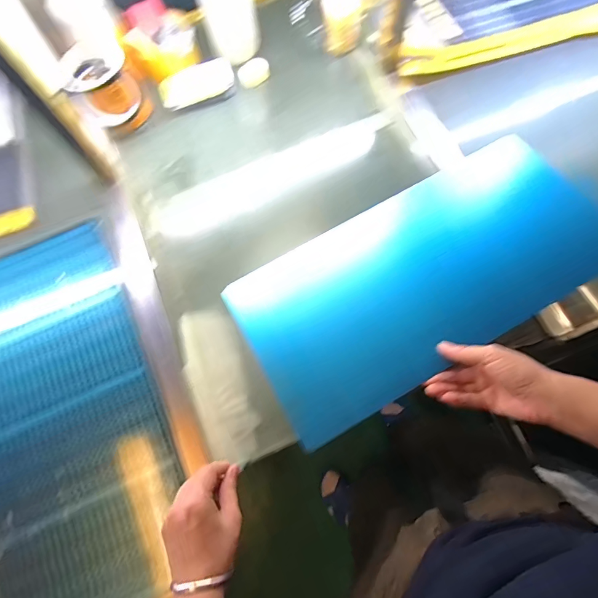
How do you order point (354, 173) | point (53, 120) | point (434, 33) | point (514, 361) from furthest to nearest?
point (434, 33) → point (354, 173) → point (53, 120) → point (514, 361)

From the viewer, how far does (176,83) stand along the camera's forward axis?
24.86 inches

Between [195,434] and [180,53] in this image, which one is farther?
[180,53]

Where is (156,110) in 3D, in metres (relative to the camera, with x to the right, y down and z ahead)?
(-0.244, -0.323, 0.640)

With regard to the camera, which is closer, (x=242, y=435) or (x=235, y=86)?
(x=242, y=435)

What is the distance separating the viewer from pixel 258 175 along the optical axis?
625 mm

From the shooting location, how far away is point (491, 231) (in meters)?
0.682

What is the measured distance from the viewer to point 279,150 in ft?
2.034

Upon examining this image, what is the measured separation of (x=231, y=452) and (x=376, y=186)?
46.1 centimetres

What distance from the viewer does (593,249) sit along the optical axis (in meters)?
0.570

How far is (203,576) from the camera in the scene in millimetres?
344

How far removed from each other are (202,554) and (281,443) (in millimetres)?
157

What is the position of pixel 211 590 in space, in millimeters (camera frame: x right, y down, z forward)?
(-80, 268, 343)

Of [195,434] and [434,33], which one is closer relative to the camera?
[195,434]

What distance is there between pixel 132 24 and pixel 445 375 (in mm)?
717

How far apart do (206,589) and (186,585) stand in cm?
1.9

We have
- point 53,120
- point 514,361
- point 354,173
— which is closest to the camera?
point 514,361

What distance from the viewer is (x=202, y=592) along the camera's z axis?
339 millimetres

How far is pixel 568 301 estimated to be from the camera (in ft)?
2.024

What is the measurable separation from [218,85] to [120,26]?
0.165 meters

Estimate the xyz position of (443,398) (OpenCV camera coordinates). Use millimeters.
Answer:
(166, 115, 427)

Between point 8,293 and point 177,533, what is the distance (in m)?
0.434

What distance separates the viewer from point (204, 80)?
63.0cm
